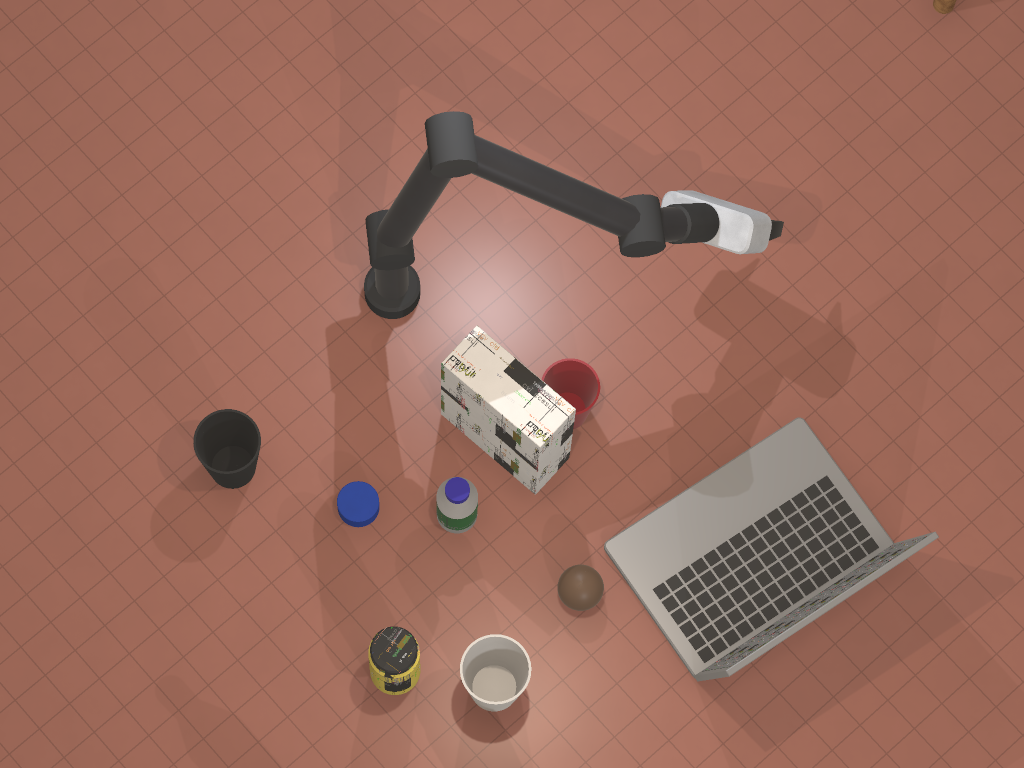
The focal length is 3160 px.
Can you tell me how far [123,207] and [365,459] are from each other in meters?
0.456

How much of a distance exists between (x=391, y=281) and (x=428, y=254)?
13.4 centimetres

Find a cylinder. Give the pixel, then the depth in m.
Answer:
(358, 504), 3.873 m

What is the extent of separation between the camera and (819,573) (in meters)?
3.873

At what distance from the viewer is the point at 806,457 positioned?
154.30 inches

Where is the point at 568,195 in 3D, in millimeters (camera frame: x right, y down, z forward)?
(65, -215, 3606)

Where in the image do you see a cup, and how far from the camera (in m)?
(495, 671), 3.836 m

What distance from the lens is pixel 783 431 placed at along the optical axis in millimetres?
3929

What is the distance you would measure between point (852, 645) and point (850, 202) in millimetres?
580

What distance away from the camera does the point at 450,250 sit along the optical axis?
400.6cm

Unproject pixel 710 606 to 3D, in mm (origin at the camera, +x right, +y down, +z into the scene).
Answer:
(243, 272, 3857)

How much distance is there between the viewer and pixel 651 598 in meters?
3.860

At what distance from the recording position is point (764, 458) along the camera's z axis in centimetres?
391.8

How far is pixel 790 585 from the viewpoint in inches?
152.27

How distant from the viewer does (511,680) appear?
12.576 feet

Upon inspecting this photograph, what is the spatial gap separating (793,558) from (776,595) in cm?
5.2
